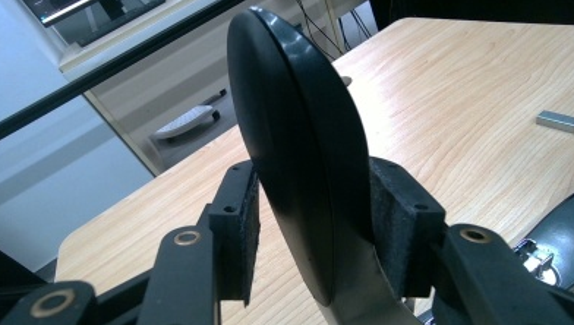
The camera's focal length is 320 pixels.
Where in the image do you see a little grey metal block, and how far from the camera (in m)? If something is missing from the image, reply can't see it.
<560, 122>, 0.33 m

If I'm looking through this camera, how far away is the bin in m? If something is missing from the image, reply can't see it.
can't see it

